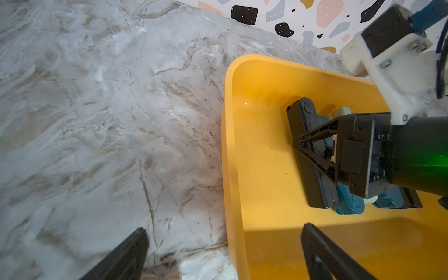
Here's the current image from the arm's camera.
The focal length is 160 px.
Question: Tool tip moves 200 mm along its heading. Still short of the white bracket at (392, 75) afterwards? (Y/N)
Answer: N

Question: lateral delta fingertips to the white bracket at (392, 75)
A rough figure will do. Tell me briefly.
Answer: Should be 135 mm right.

